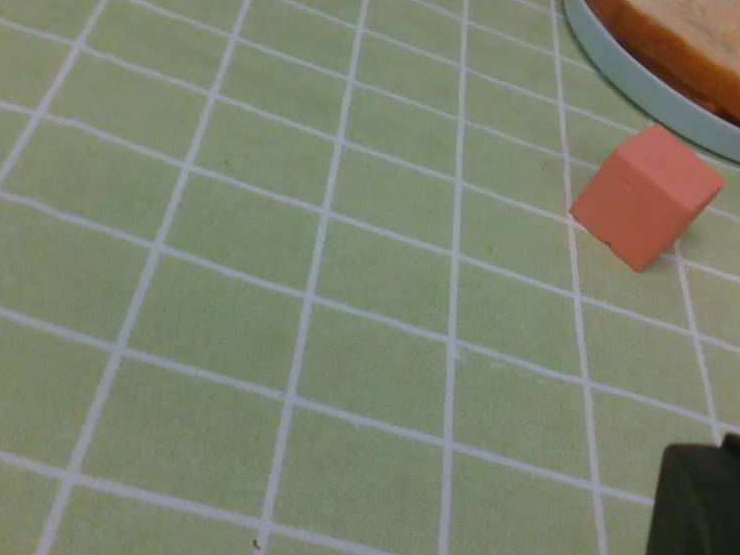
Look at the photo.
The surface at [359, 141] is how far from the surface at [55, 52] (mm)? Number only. 118
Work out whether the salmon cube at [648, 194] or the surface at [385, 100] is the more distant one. surface at [385, 100]
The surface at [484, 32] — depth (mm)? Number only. 461
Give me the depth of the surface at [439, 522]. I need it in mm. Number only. 255
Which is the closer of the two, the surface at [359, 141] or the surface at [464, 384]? surface at [464, 384]
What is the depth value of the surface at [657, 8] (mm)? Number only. 429
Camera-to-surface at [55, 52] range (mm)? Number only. 330
